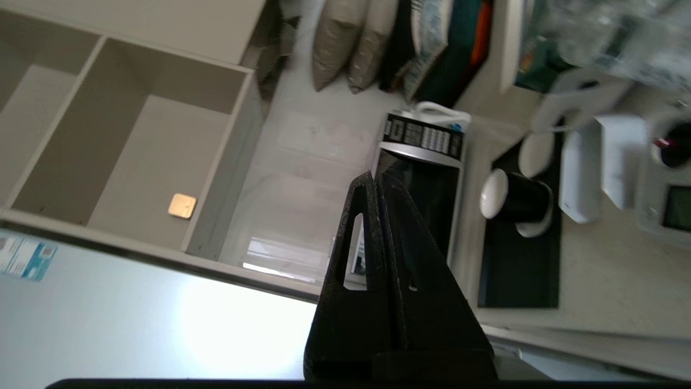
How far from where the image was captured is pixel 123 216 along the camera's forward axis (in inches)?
48.49

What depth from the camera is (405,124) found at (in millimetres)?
1009

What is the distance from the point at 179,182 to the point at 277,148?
0.385m

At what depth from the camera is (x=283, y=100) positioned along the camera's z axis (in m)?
1.442

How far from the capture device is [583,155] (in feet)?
1.575

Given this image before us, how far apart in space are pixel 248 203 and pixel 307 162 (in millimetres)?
276

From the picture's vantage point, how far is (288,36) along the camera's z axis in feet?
4.412

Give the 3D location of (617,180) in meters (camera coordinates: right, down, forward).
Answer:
(0.315, -0.016, 0.403)

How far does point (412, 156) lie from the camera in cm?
98.2

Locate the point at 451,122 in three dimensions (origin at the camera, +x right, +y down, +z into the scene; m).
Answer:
(0.320, -0.221, 1.076)

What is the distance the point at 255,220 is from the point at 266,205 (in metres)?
0.070

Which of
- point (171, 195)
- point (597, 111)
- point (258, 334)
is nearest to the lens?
point (597, 111)

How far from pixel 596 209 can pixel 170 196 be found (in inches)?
49.92

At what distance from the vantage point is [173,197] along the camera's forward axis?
49.69 inches

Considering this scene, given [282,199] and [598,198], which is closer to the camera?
[598,198]

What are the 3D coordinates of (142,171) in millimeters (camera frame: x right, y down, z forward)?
(-756, -83, 1280)

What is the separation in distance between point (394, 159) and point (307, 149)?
512 millimetres

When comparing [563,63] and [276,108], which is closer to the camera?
[563,63]

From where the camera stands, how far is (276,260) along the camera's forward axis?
4.171 feet

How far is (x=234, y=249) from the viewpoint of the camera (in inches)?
49.98

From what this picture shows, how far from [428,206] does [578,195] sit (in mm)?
500

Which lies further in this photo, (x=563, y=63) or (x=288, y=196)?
(x=288, y=196)

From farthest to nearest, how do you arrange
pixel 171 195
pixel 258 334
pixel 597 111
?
pixel 171 195, pixel 258 334, pixel 597 111
